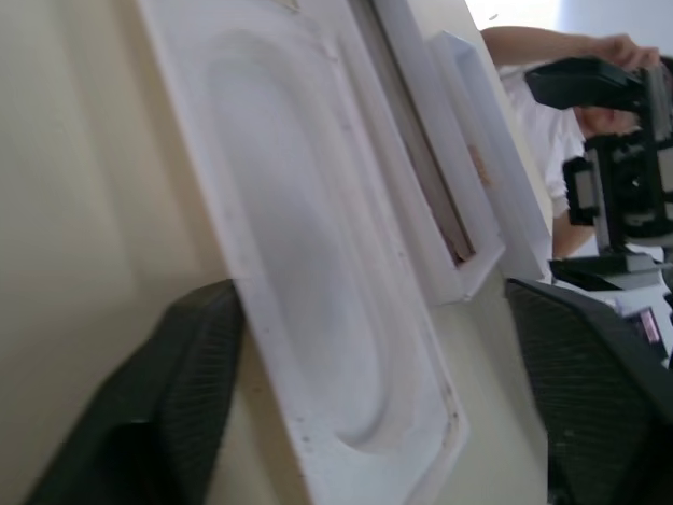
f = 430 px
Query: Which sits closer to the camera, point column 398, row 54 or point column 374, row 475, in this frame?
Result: point column 374, row 475
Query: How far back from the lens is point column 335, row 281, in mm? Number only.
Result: 135
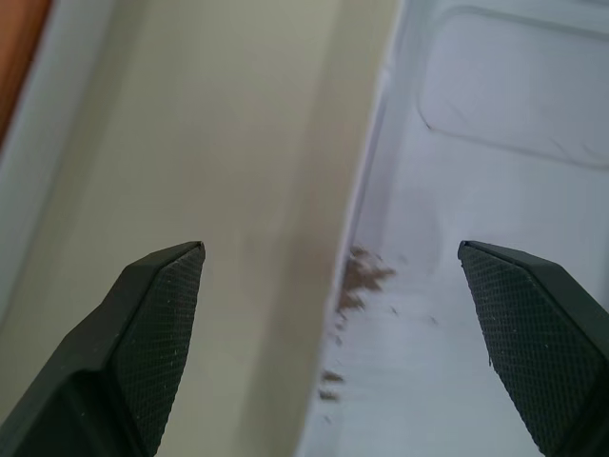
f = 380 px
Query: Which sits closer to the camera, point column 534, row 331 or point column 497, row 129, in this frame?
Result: point column 534, row 331
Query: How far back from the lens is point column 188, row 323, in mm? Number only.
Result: 89
